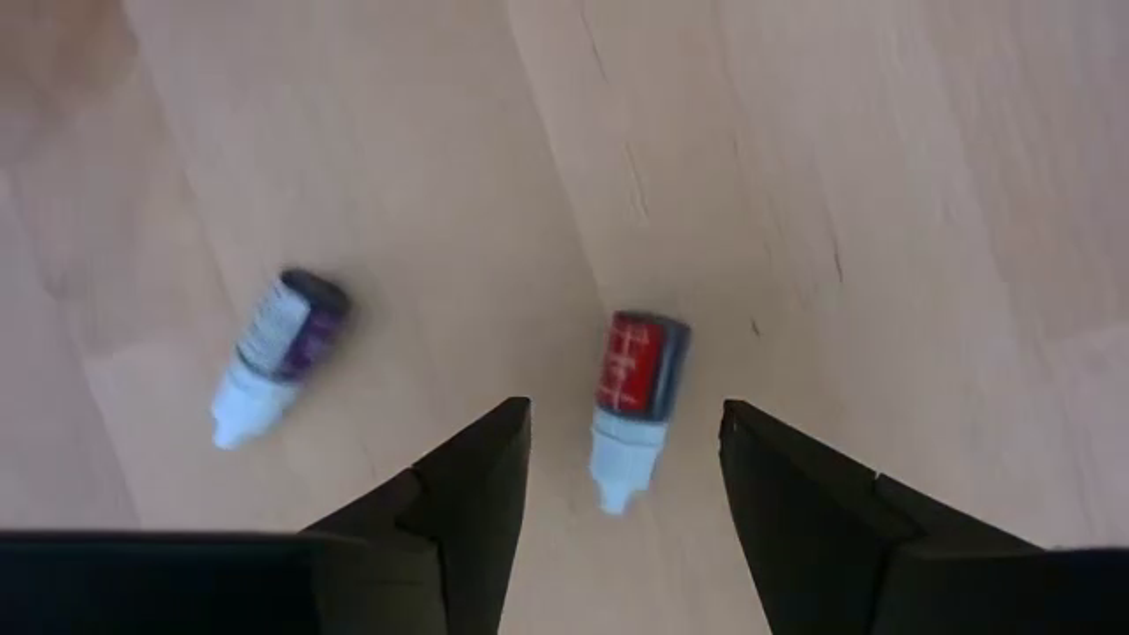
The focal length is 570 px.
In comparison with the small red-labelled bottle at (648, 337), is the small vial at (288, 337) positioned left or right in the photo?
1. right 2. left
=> 2. left
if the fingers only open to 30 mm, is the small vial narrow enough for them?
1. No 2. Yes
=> 2. Yes
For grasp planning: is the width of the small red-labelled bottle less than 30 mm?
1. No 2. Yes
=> 2. Yes
